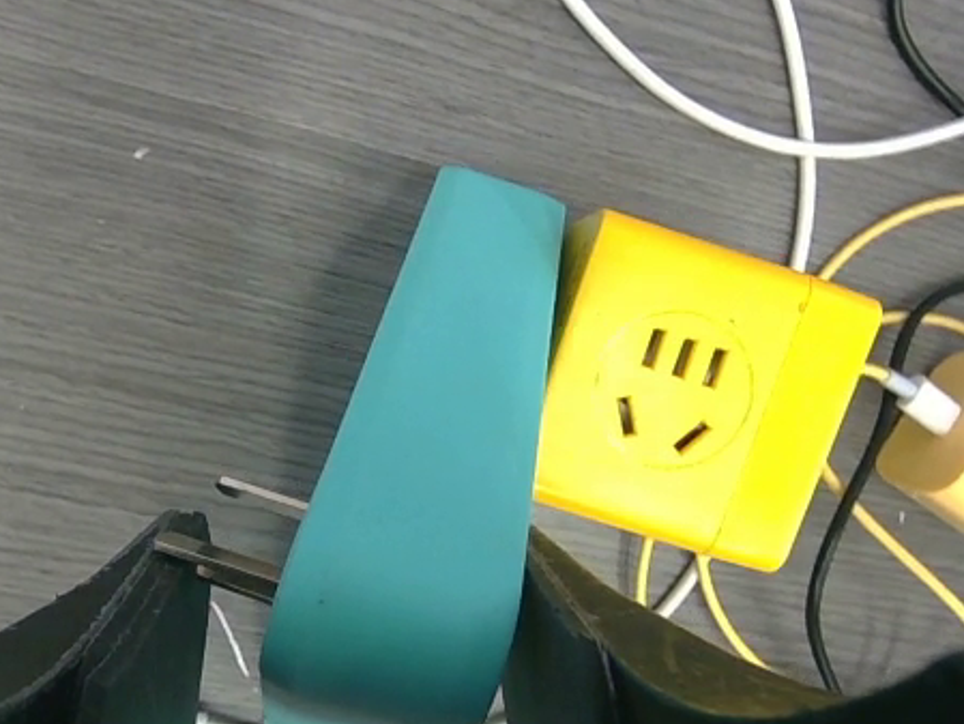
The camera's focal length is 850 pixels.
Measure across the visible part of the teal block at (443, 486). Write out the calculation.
Real size ~ 2.9 cm
Edges: (330, 455), (529, 510)
Size in pixels = sqrt((529 - 330)**2 + (510 - 455)**2) = 206 px
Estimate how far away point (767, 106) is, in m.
0.220
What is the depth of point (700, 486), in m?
0.164
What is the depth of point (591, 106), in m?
0.213
